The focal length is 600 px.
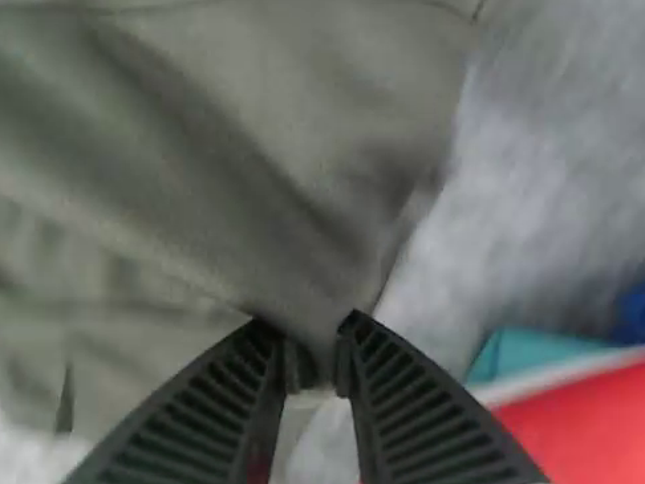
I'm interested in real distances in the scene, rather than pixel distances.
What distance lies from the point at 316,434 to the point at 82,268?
113 millimetres

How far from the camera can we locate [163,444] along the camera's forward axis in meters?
0.088

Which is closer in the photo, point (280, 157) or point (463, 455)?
point (463, 455)

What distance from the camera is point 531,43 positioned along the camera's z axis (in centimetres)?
19.1

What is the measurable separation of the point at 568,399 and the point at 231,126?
124 millimetres

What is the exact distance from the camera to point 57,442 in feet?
0.831

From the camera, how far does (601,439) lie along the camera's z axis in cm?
15.7

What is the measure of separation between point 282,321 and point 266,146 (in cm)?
7.2

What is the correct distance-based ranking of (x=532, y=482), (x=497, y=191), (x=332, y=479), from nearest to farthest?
(x=532, y=482), (x=497, y=191), (x=332, y=479)

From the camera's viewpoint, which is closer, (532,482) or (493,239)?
(532,482)

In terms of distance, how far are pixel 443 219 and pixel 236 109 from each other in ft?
0.274

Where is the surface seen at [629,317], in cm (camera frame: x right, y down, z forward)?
(11.1, 2.7, 21.1)

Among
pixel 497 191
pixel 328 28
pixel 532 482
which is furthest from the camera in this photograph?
pixel 497 191

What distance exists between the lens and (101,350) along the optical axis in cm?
22.7

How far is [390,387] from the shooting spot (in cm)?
10.6

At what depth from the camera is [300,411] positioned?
0.248 m

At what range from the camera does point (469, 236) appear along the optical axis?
216 millimetres

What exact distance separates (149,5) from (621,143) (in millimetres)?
162

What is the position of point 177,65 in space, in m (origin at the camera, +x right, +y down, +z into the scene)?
(-0.044, -0.053, 0.183)

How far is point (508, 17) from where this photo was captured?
0.188 meters

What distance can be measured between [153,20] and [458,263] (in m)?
0.132

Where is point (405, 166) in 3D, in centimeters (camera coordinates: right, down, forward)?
(2.7, -2.5, 19.6)
